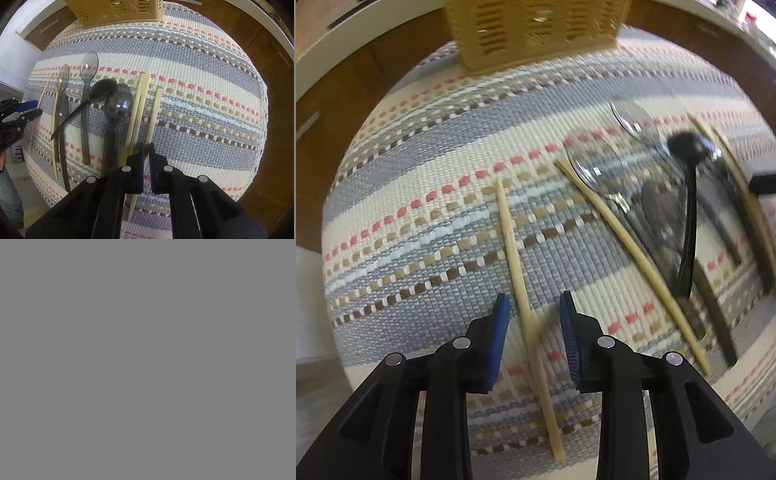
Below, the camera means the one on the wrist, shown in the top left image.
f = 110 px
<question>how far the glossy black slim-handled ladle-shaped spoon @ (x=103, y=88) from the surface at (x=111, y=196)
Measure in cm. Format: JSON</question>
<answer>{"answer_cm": 12.2}</answer>
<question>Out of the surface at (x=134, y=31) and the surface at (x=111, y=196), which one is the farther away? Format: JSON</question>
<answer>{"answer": "surface at (x=134, y=31)"}</answer>
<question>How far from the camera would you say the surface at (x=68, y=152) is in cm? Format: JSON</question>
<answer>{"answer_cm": 14.1}</answer>
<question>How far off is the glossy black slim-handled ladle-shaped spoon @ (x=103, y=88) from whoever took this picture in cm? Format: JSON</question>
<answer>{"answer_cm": 13.2}</answer>
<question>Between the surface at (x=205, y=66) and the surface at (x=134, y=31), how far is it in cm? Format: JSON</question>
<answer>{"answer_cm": 13.3}</answer>
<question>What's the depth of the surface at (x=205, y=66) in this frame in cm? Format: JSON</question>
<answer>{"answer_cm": 13.9}</answer>
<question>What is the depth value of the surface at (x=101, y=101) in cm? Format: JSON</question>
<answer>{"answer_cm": 14.4}</answer>
